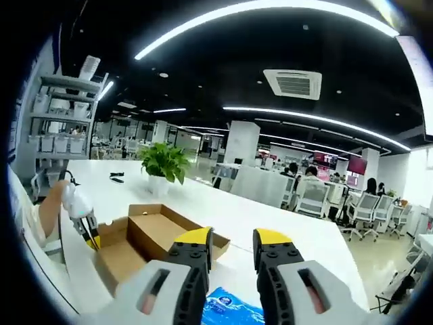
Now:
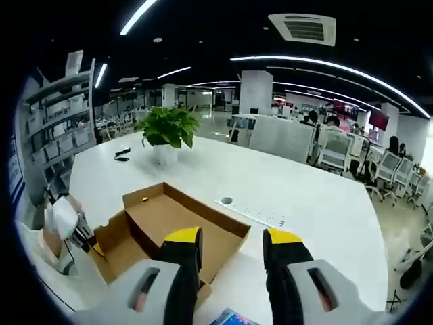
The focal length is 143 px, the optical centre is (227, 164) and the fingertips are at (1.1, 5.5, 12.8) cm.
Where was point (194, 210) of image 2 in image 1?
[186, 228]
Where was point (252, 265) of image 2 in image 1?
[231, 273]
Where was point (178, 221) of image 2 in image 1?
[174, 233]
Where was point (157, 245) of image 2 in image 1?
[163, 248]
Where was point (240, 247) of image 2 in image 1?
[222, 256]
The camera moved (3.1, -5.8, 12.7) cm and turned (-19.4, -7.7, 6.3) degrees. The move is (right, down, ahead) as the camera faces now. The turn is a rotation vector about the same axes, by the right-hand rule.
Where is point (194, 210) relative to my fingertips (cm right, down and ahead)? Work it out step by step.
Match in image 1: (186, 228)
Lens distortion: too large to triangulate
Estimated depth ≈ 36.7 cm
Right of the camera ≈ -9.1 cm
Down from the camera ≈ 12.3 cm
Offset = (right, down, depth) − fingertips = (-9.1, 12.3, 36.7) − (1.1, 5.5, 12.8) = (-10.2, 6.8, 23.9) cm
Between the fingers? no
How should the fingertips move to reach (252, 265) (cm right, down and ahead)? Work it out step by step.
Match in image 1: (231, 273)
Lens distortion: too large to triangulate
Estimated depth ≈ 28.4 cm
Right of the camera ≈ 6.1 cm
Down from the camera ≈ 24.9 cm
Offset = (right, down, depth) − fingertips = (6.1, 24.9, 28.4) − (1.1, 5.5, 12.8) = (5.0, 19.4, 15.6) cm
Between the fingers? no
